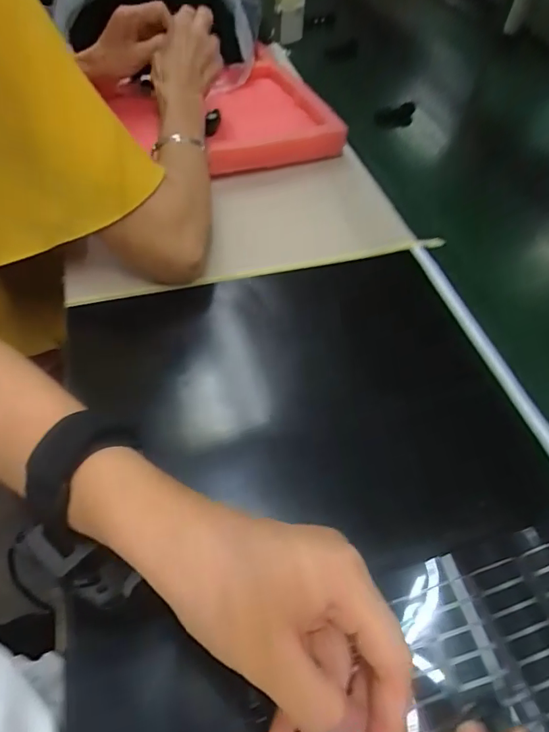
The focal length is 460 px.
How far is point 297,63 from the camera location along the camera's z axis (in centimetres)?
82.5

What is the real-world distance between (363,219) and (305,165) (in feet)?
0.52

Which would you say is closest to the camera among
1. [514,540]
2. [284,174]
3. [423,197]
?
[514,540]

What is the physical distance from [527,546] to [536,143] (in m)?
1.14

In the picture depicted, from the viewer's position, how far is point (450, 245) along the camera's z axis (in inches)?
54.03

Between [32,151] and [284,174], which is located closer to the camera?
[32,151]

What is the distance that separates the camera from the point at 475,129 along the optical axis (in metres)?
1.06

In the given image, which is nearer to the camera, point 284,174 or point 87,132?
point 87,132

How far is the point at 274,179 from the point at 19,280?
1.091ft

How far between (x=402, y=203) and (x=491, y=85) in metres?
0.34

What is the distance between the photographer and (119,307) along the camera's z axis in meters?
0.45

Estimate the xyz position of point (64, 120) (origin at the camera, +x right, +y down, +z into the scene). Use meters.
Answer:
(-0.154, -0.180, 0.337)

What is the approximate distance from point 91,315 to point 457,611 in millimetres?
391

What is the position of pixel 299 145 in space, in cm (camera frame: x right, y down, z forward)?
(3.0, -27.1, 56.6)

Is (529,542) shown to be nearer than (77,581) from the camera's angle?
No

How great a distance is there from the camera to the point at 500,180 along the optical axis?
3.945 feet

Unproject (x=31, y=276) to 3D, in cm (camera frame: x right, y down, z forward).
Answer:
(-26.8, -9.9, 50.9)

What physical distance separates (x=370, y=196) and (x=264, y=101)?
20.5cm

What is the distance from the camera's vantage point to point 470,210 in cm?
127.7

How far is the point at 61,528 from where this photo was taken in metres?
0.21

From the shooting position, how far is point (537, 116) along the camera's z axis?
105.3cm

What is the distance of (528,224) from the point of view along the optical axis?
4.260 feet

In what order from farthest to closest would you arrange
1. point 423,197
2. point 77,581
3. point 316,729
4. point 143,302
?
1. point 423,197
2. point 143,302
3. point 77,581
4. point 316,729
